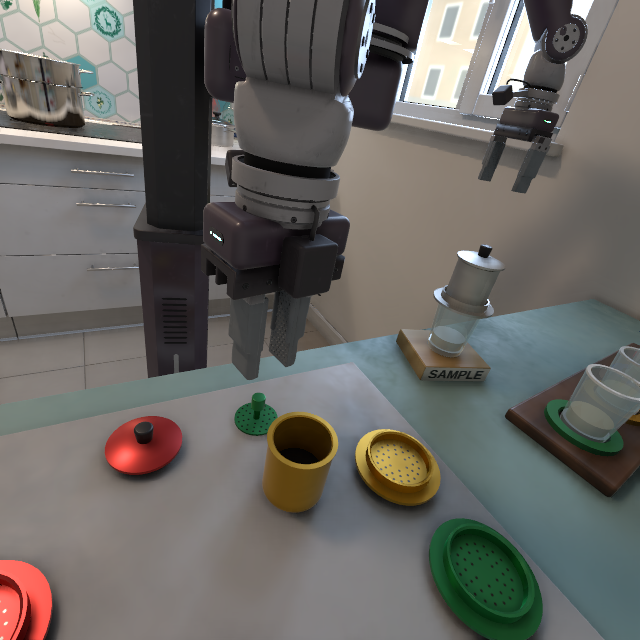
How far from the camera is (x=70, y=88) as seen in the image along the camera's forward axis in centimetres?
139.2

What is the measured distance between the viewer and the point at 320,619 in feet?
0.74

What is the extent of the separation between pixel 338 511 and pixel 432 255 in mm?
1175

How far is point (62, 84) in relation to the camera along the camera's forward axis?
1357 mm

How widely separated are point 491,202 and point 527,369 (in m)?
0.73

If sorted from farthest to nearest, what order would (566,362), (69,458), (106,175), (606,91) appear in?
(106,175) > (606,91) > (566,362) > (69,458)

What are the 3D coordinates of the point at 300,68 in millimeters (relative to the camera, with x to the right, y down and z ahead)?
(-10, -130, 186)

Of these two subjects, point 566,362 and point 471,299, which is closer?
point 471,299

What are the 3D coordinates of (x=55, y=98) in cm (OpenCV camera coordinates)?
(-99.7, -83.5, 136.1)

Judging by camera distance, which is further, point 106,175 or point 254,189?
point 106,175

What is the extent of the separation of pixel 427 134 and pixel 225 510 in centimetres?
136.4

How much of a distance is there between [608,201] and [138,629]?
1.11 m

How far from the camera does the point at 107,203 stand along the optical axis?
1433mm

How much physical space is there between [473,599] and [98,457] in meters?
0.29

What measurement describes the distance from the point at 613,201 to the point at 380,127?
0.73 meters

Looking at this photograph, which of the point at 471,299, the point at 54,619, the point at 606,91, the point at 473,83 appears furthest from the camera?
the point at 473,83

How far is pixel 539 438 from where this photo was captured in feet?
1.33

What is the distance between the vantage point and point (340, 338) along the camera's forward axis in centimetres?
189.9

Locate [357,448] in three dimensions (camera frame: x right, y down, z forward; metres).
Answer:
(0.035, 0.118, 0.333)

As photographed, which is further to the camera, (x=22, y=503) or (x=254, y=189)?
(x=22, y=503)

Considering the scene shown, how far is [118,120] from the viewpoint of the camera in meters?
1.81

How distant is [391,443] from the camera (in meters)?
0.34

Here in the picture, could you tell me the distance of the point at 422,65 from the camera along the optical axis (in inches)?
133.95
